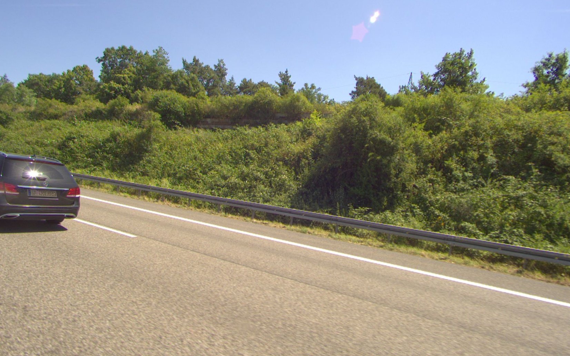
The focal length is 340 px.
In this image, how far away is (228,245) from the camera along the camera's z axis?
26.9 feet

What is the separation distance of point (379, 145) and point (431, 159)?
2.72 meters

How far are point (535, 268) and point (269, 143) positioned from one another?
15.4 metres

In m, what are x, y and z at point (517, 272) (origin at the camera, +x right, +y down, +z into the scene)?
(6.94, 2.72, 10.36)

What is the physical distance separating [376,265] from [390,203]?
853cm

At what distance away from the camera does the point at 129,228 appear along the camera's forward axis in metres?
8.51

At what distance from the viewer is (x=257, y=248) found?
8354 millimetres

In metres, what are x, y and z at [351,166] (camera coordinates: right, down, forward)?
(3.52, -0.60, 18.30)

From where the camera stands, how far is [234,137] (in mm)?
26062

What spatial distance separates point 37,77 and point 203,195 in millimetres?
79080

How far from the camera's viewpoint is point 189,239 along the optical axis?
823 centimetres

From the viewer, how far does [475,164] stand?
16547 mm

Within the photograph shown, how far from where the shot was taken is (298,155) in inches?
790

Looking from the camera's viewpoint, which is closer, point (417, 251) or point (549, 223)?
point (417, 251)

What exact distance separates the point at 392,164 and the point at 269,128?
43.9 feet

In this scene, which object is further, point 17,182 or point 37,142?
point 37,142

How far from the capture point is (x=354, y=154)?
1841 centimetres

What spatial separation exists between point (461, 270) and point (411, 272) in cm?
236

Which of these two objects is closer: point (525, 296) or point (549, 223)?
point (525, 296)

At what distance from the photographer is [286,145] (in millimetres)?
20806

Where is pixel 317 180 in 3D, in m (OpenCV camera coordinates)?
(1.67, 0.14, 18.06)

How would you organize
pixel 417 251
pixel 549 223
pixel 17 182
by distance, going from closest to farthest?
pixel 17 182, pixel 417 251, pixel 549 223

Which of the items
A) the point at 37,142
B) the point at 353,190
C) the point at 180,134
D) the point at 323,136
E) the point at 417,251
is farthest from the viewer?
the point at 37,142
